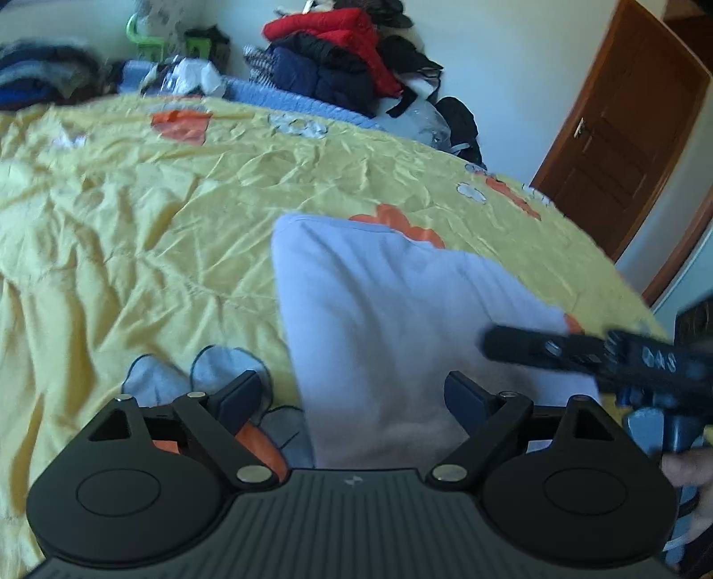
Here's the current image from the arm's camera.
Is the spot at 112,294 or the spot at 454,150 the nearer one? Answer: The spot at 112,294
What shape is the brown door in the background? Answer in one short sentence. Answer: The door is rectangular.
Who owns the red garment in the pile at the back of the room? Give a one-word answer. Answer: Unknown
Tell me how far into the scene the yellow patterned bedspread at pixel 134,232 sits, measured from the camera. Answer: 0.185 meters
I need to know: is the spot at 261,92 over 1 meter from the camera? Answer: Nope
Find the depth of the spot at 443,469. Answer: 0.061 meters
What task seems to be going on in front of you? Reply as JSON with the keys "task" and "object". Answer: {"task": "folding or arranging laundry on a bed", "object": "white cloth"}
